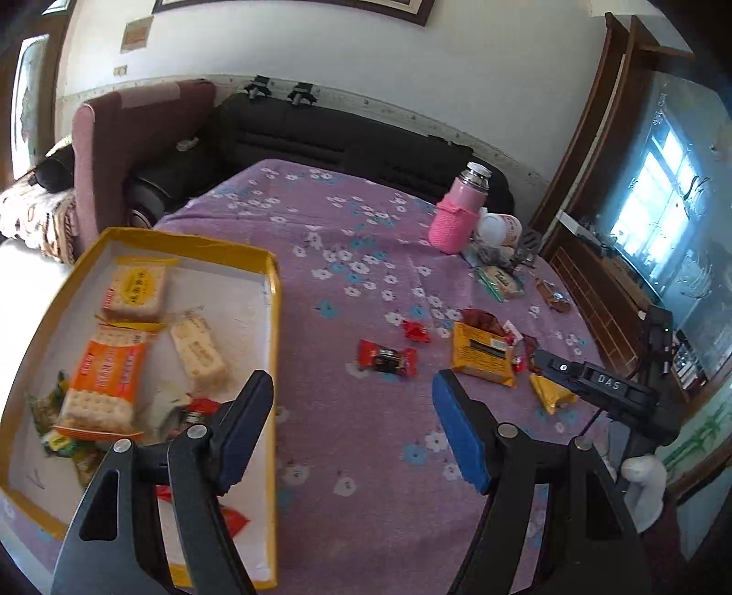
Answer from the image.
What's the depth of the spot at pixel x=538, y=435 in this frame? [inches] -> 10.7
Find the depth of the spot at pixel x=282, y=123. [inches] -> 49.9
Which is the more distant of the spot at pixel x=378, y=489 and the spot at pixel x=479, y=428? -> spot at pixel x=378, y=489
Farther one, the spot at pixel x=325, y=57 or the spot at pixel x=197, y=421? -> spot at pixel x=325, y=57
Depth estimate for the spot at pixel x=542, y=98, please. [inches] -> 45.5
